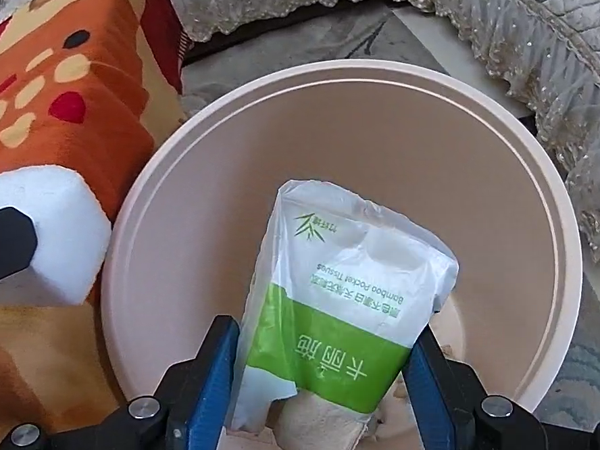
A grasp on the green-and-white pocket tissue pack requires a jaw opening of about 5 centimeters.
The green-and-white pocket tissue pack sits 11 centimeters from the camera.
